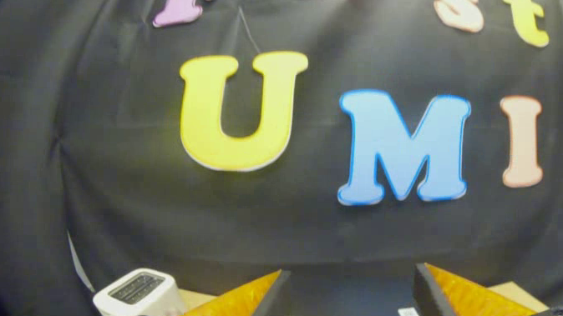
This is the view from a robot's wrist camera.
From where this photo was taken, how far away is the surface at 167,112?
586 millimetres.
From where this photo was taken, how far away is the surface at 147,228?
653 millimetres.
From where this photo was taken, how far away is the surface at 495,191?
476 millimetres.
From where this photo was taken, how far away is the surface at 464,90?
470 millimetres.
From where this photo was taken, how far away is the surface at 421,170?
513 millimetres.
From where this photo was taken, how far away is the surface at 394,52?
489 millimetres.
